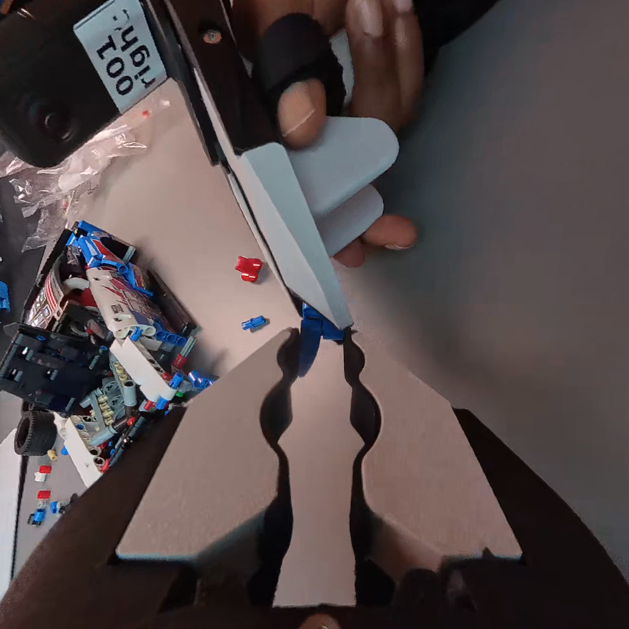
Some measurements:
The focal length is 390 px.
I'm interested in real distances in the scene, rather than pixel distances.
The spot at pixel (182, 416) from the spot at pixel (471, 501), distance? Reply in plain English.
About 6.5 cm apart.
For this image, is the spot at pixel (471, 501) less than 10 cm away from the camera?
yes
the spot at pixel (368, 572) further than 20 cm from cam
no
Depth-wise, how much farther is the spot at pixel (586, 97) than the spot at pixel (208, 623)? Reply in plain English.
The gap is 11.9 cm.
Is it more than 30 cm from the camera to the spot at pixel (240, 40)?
no
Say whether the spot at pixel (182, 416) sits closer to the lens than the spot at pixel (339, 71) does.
yes
